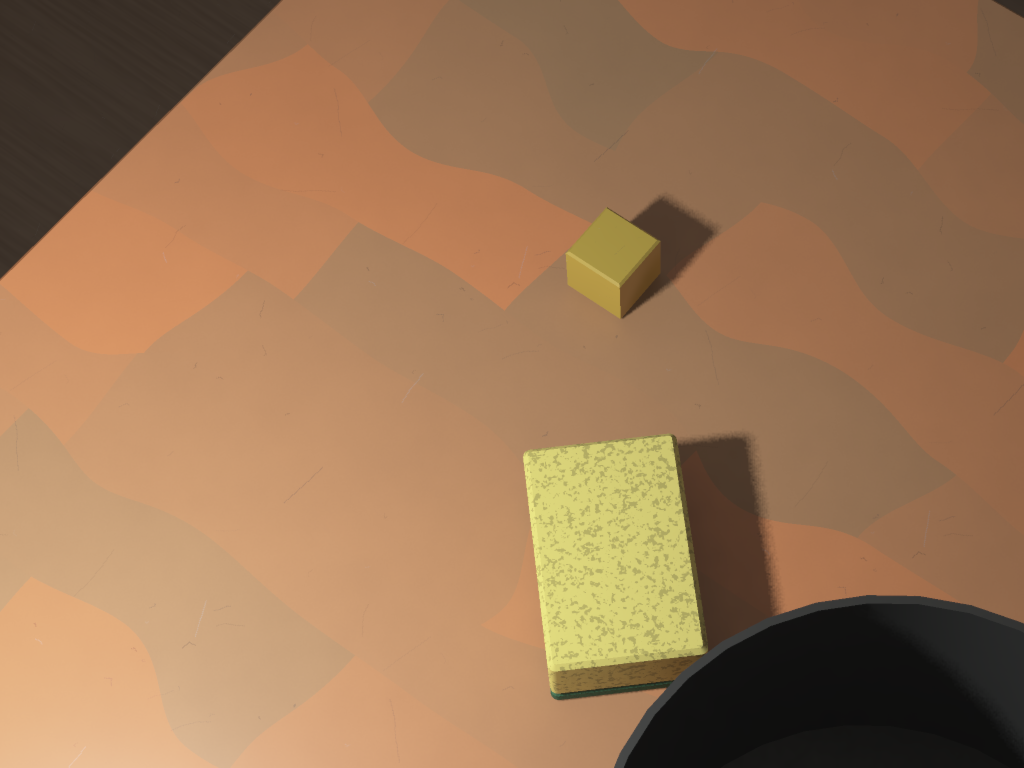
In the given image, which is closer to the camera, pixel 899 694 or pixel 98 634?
pixel 899 694

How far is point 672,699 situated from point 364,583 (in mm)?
186

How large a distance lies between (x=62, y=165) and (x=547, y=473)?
1240mm

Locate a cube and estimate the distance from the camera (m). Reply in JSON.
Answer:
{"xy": [613, 262], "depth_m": 0.974}

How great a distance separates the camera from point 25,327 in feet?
3.305

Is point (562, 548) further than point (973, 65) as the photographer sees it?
No

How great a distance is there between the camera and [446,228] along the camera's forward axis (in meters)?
1.019

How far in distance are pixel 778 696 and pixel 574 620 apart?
0.084 meters

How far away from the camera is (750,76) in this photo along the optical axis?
104.7 cm

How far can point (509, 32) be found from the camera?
106.5cm

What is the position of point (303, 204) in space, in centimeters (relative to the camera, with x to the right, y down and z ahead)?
(-8.9, -7.7, 102.8)

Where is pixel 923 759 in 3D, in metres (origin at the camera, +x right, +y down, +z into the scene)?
(0.153, 0.140, 0.894)

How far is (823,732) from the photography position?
901 millimetres

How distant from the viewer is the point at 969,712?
869mm

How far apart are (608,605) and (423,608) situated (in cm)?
8.1

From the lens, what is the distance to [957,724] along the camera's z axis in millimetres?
882

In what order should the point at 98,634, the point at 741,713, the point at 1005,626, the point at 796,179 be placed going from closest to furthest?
the point at 1005,626
the point at 741,713
the point at 98,634
the point at 796,179

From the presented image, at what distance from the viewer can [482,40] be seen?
106.4cm
